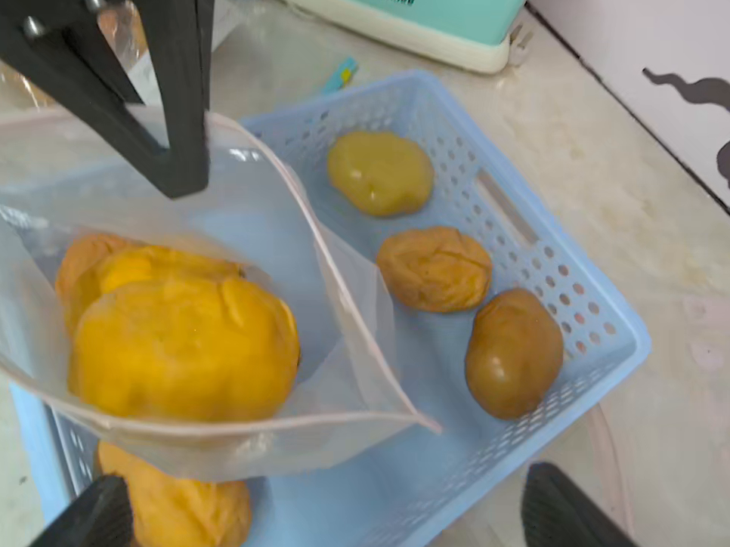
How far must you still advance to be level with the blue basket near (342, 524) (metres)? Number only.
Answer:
0.130
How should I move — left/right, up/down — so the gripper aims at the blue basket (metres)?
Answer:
right by 0.007, then down by 0.204
